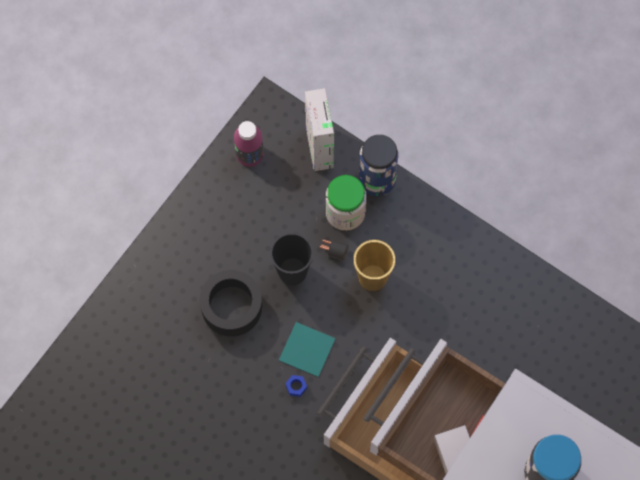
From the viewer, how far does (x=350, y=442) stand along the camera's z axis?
3010 millimetres

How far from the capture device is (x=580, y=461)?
2.626 meters

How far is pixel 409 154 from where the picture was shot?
156.21 inches

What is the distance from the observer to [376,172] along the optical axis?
305.8 cm

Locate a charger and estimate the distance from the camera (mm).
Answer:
(336,249), 3106 mm

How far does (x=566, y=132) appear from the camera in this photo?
156.86 inches

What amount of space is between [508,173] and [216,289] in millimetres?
1073

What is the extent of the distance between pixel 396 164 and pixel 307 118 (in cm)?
18.5

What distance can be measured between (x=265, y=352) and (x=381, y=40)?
1.204m

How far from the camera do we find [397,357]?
3.043 meters

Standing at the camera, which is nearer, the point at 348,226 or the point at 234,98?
the point at 348,226

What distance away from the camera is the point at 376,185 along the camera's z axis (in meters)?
3.117

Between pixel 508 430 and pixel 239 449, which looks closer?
pixel 508 430

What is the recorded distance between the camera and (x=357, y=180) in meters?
3.072

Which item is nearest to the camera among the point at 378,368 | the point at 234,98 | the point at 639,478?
the point at 639,478

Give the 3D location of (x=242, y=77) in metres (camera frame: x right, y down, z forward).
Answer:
(-0.178, -0.372, 4.031)

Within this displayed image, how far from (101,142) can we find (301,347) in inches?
42.95

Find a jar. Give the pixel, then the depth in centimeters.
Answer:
(553, 459), 262.6 centimeters

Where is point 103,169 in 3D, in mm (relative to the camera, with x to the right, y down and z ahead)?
(-487, -159, 3958)
